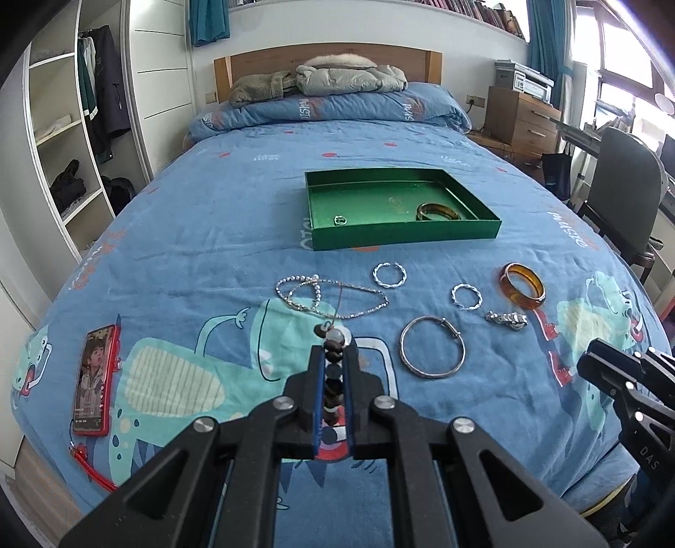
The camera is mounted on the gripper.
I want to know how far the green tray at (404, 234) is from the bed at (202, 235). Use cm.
31.7 cm
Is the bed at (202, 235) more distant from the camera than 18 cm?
yes
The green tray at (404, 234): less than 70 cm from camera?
yes
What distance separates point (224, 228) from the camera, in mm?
395 mm
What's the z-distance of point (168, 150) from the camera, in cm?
118.5 cm
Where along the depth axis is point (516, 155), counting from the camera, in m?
1.325 m
